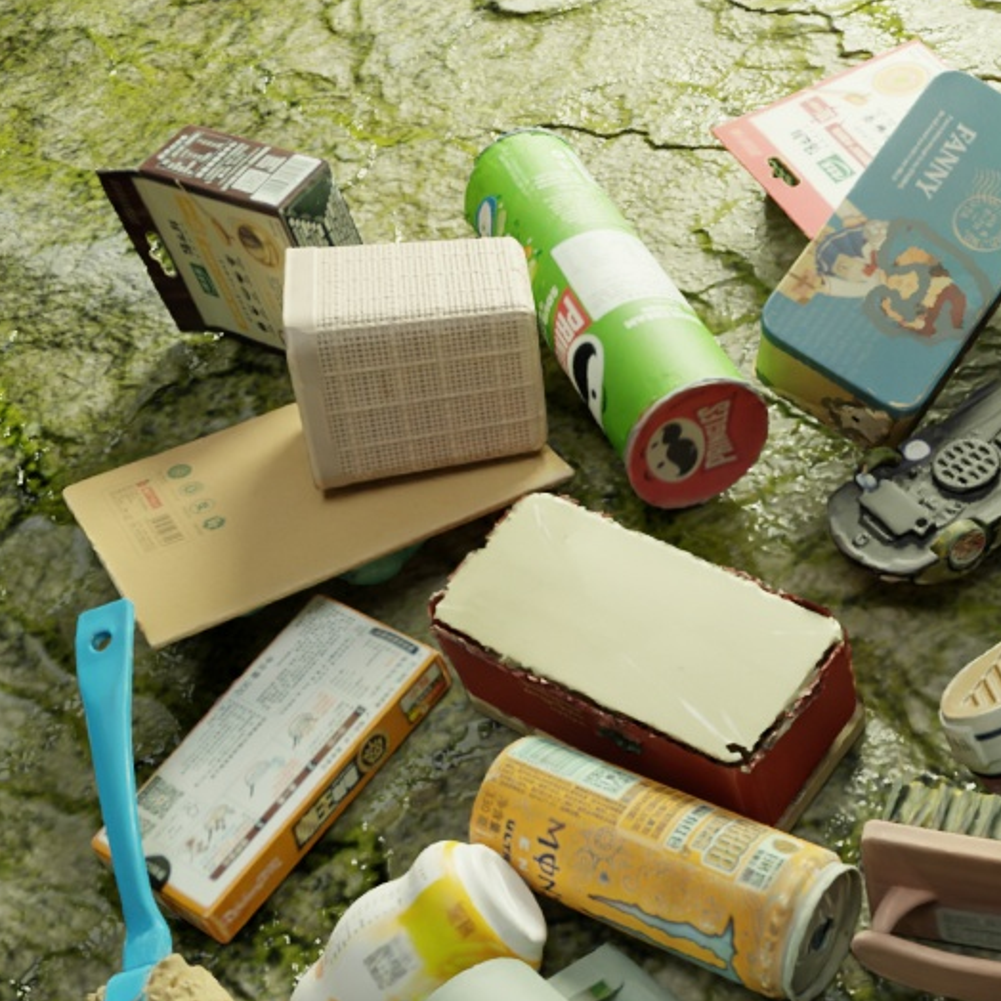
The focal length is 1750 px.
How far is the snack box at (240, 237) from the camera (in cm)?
91.1
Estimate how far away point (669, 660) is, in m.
0.678
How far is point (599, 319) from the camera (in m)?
0.825
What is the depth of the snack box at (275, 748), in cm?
75.7
